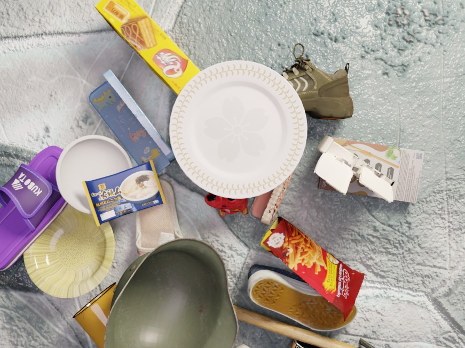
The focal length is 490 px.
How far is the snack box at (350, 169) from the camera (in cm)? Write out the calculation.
Edge pixels: (317, 163), (419, 180)
Real size across the line of sight ≈ 20.2 cm
Size in the image = √((419 − 317)² + (180 − 163)²) = 103 px
Distance from the camera = focal length × real size / size in the image = 490 × 20.2 / 103 = 96.1 cm
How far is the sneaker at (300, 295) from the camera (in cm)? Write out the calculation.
Edge pixels: (248, 272), (353, 319)
Real size across the line of sight ≈ 22.1 cm
Size in the image = √((353 − 248)² + (319 − 272)²) = 115 px
Distance from the camera = focal length × real size / size in the image = 490 × 22.1 / 115 = 94.2 cm
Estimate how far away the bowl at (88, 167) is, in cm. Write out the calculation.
Edge pixels: (113, 140), (62, 197)
Real size across the line of sight ≈ 14.7 cm
Size in the image = √((113 − 62)² + (197 − 140)²) = 76 px
Distance from the camera = focal length × real size / size in the image = 490 × 14.7 / 76 = 94.8 cm
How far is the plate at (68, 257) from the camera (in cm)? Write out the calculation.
Edge pixels: (108, 222), (44, 292)
Real size across the line of sight ≈ 18.5 cm
Size in the image = √((108 − 44)² + (292 − 222)²) = 95 px
Distance from the camera = focal length × real size / size in the image = 490 × 18.5 / 95 = 95.4 cm
